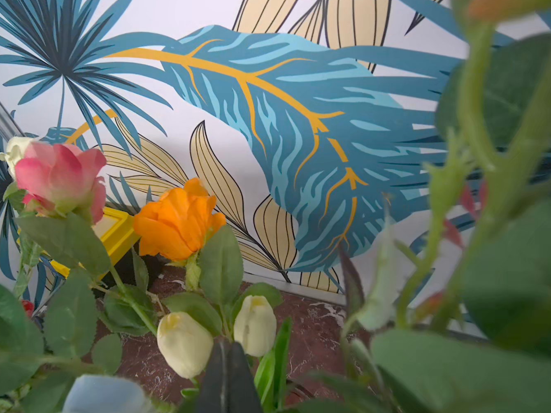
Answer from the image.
In camera coordinates, the point at (139, 178) has a depth of 58.2 centimeters.
The 3D distance between the point at (267, 24) and the point at (139, 178) comes to 41.5 centimeters.
The distance between the lens and the point at (56, 133) is 57.8 centimeters.
The estimated distance from the point at (407, 96) to the point at (319, 133) is 10.6 centimeters.
